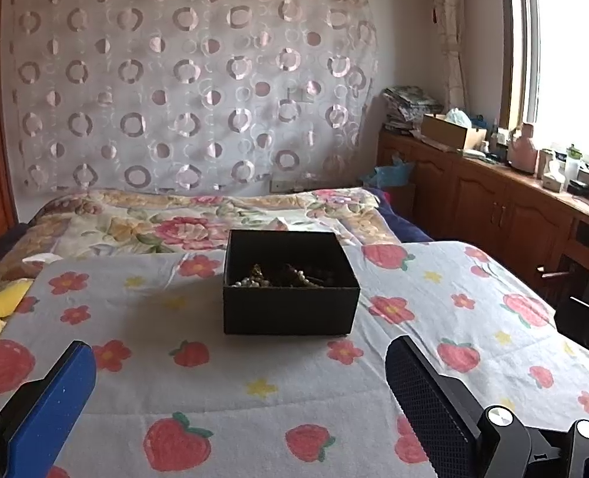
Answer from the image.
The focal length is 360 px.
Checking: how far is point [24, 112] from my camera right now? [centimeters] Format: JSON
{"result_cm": 160.4}
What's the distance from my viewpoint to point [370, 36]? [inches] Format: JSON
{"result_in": 81.1}
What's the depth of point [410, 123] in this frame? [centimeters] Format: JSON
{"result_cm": 212.5}
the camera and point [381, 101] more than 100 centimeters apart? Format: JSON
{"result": true}
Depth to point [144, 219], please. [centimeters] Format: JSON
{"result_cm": 122.3}
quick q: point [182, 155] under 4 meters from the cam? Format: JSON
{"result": true}
